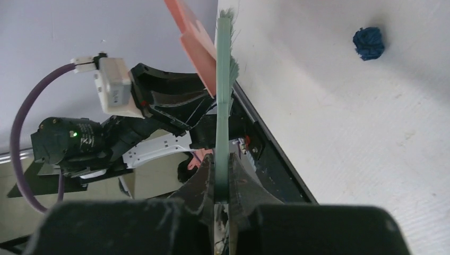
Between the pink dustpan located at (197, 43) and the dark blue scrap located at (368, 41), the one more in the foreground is the pink dustpan.
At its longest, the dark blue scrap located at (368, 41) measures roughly 3.3 centimetres.
